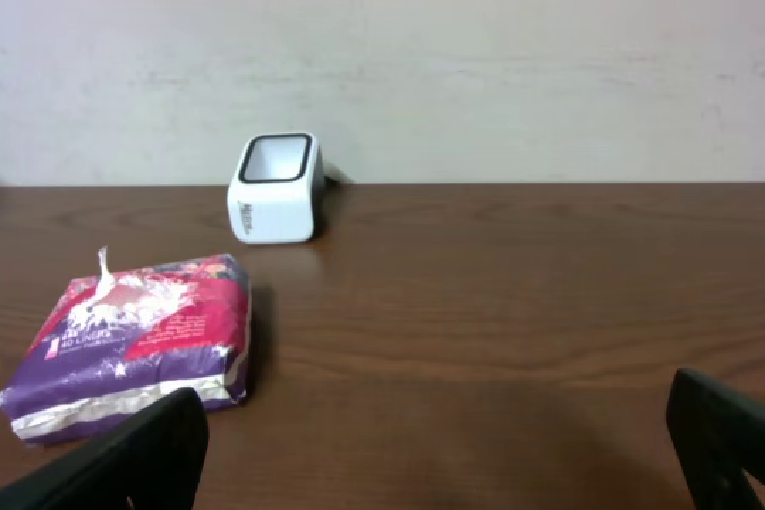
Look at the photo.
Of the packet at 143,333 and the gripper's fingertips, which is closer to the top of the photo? the packet at 143,333
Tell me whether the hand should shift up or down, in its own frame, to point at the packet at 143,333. down
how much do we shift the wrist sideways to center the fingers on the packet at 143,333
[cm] 18cm to the left
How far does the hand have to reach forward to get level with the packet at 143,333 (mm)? 167mm
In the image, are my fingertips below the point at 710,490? no
